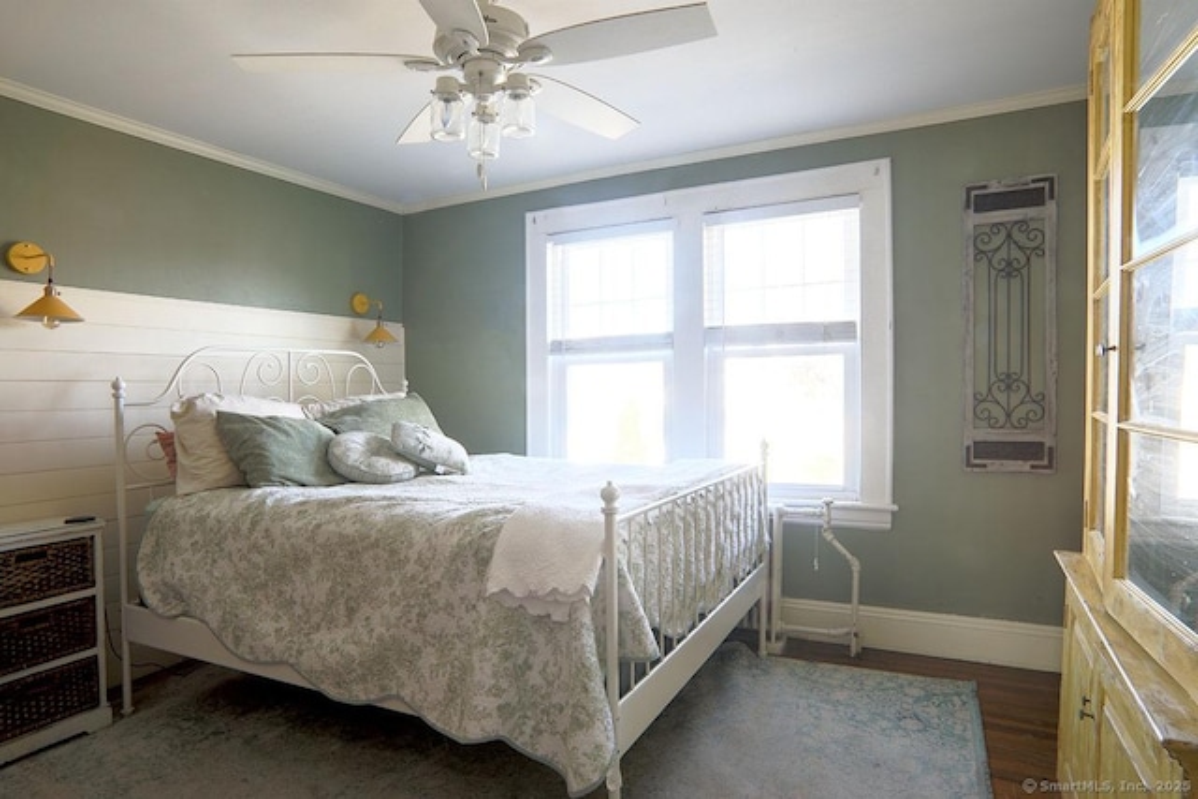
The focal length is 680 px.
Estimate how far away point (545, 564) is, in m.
1.690
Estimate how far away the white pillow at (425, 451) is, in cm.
288.3
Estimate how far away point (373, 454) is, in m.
2.730
